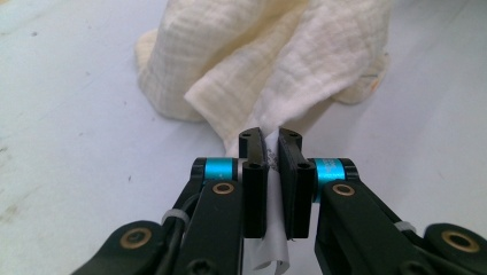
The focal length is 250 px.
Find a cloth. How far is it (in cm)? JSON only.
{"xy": [244, 60], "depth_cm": 16.5}
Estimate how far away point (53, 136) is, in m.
0.187
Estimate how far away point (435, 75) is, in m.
0.191
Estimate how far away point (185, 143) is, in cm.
17.5
